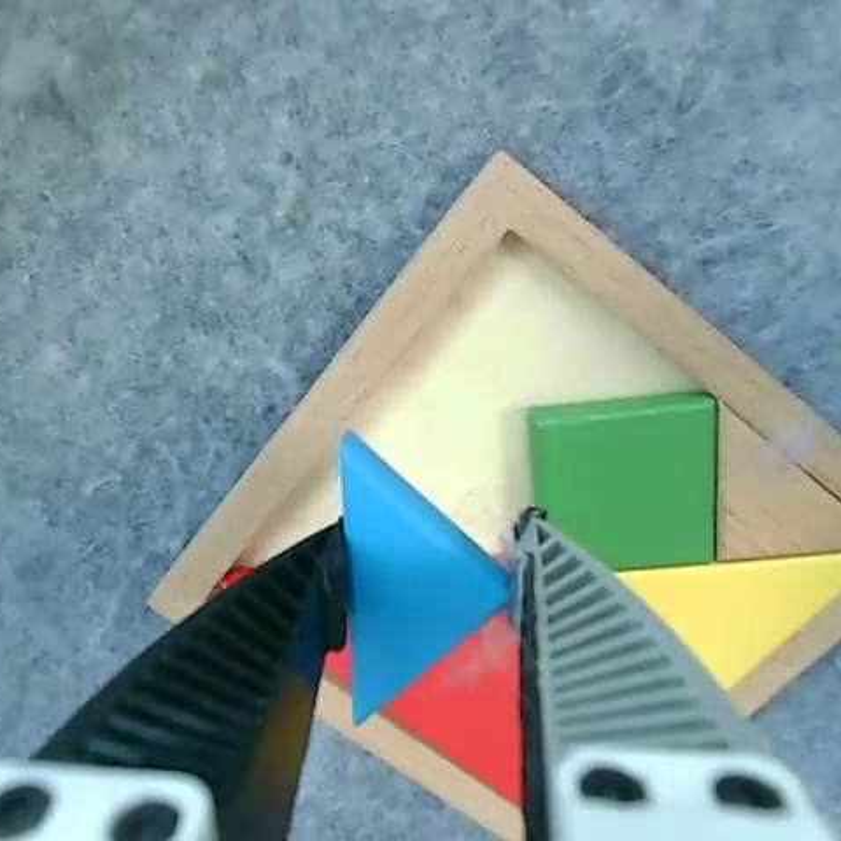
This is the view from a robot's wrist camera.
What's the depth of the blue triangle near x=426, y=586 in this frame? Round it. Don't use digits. Thirteen centimetres.
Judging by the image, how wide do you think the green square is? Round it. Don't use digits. Four centimetres.
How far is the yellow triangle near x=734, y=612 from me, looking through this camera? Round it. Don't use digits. Seventeen centimetres.
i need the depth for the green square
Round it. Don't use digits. Sixteen centimetres.
